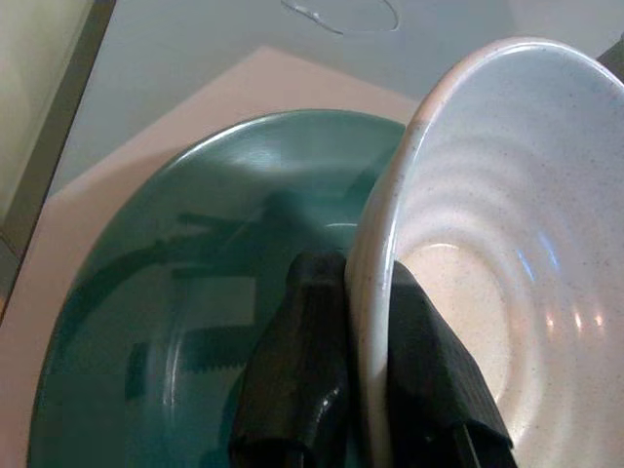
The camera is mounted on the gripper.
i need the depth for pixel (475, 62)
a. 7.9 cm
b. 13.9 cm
a
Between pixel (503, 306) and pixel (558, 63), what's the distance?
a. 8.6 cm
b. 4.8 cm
a
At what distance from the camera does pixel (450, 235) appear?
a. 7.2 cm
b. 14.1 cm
b
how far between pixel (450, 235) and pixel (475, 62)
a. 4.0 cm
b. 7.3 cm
b
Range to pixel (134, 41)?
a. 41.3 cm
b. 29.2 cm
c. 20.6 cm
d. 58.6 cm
c
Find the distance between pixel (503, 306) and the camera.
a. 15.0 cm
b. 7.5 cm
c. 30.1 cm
a
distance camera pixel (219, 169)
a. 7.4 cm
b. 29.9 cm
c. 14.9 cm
c
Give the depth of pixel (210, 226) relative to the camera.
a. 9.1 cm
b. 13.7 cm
b
